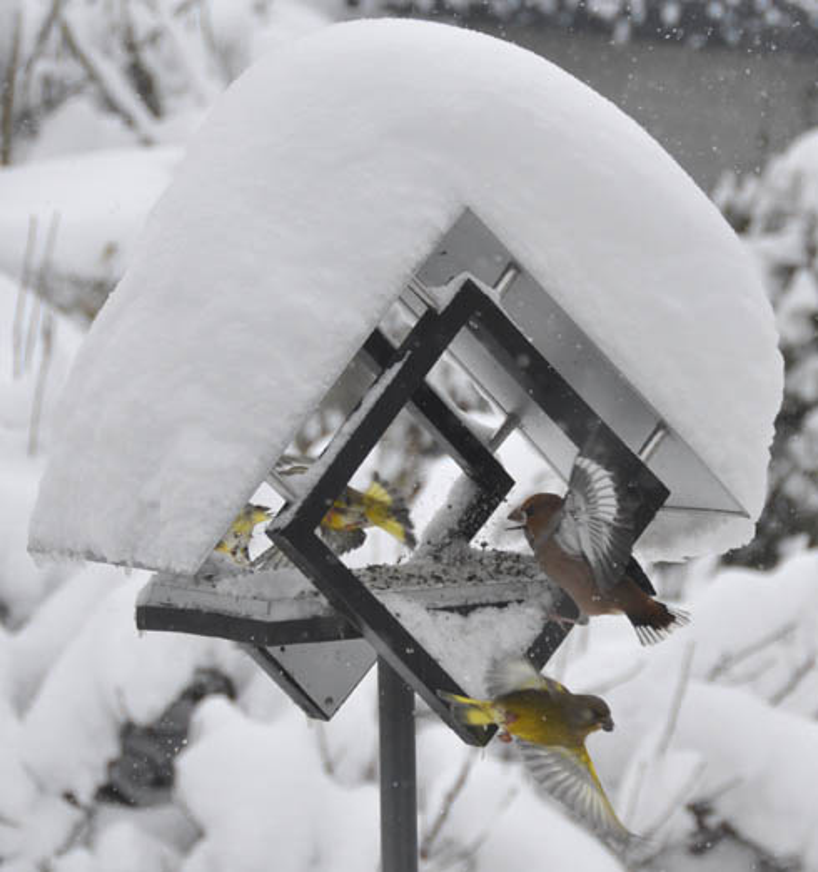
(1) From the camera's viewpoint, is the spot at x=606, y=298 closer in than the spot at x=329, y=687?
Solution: Yes.
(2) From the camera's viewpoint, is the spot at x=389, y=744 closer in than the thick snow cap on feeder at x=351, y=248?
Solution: No.
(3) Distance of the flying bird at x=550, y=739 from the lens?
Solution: About 1.5 metres.
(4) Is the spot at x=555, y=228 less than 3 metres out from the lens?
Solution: Yes.
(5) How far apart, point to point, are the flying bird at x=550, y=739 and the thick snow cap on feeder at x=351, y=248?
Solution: About 0.4 metres.
